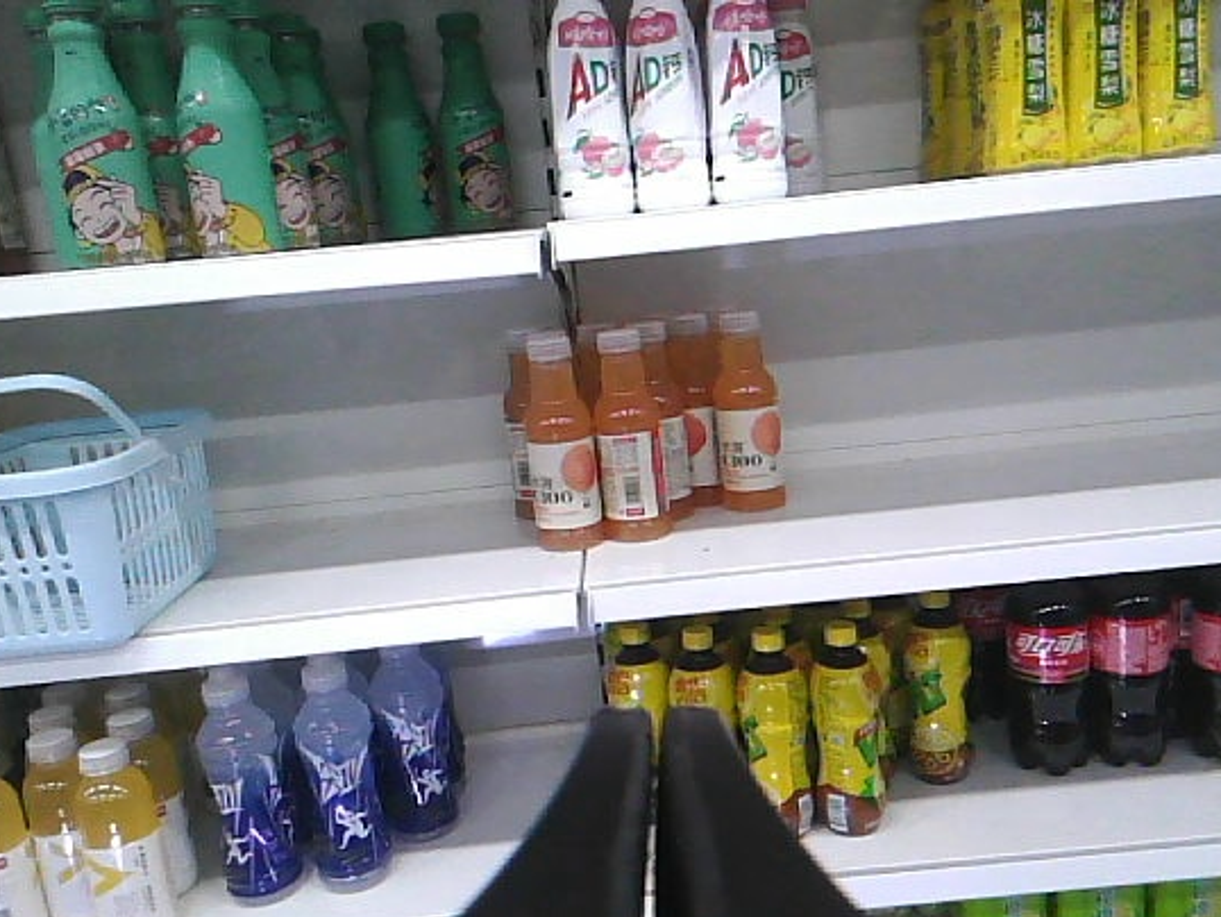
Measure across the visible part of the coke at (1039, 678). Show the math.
Actual size ≈ 7.3 cm
Edge pixels: (1009, 679), (1086, 677)
Apparent size = √((1086 - 1009)² + (679 - 677)²) = 77 px
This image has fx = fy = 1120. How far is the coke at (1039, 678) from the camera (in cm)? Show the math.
Depth = focal length × actual size / apparent size = 1120 × 7.3 / 77 = 106.2 cm
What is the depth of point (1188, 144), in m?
0.944
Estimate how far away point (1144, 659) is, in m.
1.110
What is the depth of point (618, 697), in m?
1.101
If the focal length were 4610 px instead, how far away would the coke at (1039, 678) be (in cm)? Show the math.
Depth = focal length × actual size / apparent size = 4610 × 7.3 / 77 = 437.1 cm
